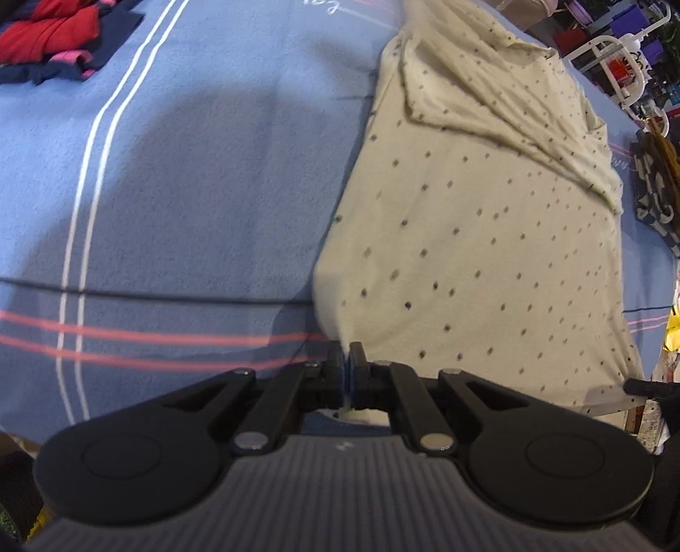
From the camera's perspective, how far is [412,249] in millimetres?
192

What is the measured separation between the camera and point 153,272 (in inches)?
5.70

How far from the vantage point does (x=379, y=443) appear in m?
0.061

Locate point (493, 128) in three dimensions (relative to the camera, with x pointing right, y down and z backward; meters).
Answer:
(0.138, -0.138, -0.246)

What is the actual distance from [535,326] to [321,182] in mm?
202

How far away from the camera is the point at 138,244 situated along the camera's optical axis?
143mm

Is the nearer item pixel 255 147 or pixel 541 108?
pixel 255 147

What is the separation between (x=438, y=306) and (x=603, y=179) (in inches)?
14.77

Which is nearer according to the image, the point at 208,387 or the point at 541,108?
the point at 208,387

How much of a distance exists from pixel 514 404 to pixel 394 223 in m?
0.136

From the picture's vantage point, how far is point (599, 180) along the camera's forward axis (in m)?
0.318

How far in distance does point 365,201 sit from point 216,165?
0.091 m

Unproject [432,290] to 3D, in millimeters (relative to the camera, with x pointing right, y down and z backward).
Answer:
(55, 8, -191)

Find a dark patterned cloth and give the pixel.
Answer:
(656,182)

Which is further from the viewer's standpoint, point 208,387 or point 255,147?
point 255,147

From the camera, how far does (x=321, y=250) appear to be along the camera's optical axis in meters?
0.182

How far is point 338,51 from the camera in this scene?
20.7 centimetres

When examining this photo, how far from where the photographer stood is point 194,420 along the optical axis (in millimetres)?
63

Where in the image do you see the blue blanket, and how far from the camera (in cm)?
(204,182), 16.0 cm
